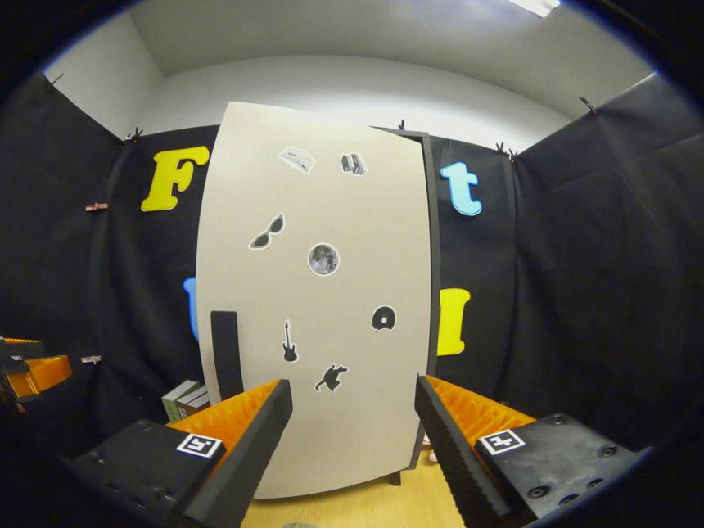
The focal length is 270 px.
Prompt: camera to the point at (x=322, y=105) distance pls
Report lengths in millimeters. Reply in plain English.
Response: Roughly 888 mm.

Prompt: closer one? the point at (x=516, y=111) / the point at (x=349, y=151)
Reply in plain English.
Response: Going with the point at (x=349, y=151).

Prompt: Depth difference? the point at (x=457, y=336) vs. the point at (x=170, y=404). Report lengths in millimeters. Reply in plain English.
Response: Close to 546 mm.

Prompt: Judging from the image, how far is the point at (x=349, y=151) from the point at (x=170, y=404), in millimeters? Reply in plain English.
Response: About 685 mm apart.

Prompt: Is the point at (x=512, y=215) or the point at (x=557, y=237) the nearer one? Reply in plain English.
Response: The point at (x=557, y=237) is closest.

